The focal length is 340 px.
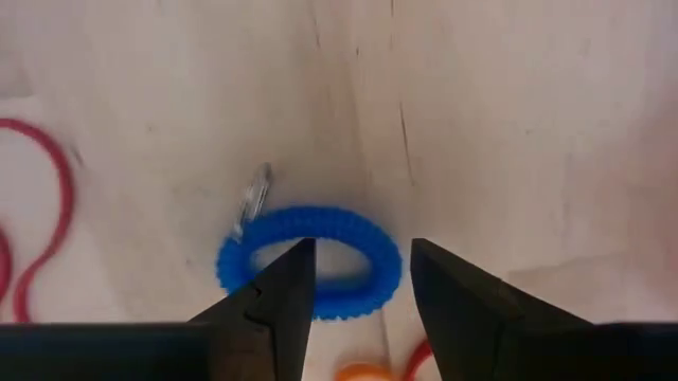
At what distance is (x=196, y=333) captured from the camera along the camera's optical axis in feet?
0.113

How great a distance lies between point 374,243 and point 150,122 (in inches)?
3.11

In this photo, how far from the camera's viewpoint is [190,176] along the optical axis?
109mm

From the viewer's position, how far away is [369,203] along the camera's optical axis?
0.377 ft

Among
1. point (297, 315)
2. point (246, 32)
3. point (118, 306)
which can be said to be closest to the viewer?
point (297, 315)

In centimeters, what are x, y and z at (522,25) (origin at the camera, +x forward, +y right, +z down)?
(10.3, 5.7, -5.1)

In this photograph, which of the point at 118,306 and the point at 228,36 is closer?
the point at 228,36

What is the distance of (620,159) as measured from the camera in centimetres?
11.6

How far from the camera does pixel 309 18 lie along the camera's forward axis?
0.100m

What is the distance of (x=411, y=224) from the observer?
0.387ft

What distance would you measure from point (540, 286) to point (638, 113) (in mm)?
67

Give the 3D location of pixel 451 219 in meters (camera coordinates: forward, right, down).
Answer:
(0.118, 0.040, 0.009)

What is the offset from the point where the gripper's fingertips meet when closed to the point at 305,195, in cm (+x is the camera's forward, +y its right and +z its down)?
(0.4, -2.0, -1.8)

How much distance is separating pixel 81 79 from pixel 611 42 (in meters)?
0.162

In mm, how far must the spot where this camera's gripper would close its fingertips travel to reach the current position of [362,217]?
11

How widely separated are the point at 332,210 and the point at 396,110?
0.038 meters

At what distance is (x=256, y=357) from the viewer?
47mm

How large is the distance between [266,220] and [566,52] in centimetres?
10.8

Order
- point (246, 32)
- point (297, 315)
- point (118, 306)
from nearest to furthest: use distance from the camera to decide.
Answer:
point (297, 315) → point (246, 32) → point (118, 306)

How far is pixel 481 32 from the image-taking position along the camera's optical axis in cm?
10.3

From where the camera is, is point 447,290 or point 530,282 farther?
point 530,282

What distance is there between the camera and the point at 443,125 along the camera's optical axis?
110 millimetres

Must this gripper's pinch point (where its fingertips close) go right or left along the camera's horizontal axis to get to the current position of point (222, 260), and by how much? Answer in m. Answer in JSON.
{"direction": "left", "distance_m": 0.048}

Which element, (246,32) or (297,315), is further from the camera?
(246,32)

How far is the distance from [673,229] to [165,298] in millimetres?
185

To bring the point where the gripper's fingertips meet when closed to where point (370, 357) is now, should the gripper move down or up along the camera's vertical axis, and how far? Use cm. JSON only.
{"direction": "down", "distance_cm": 4.4}

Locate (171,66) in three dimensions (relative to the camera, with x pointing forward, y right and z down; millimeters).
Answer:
(101, -49, -37)
